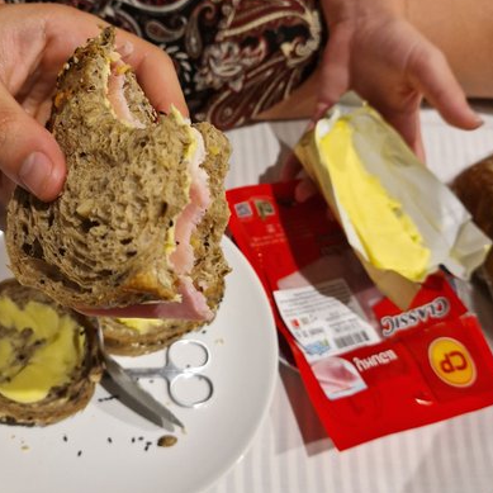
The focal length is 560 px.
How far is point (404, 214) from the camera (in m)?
0.38
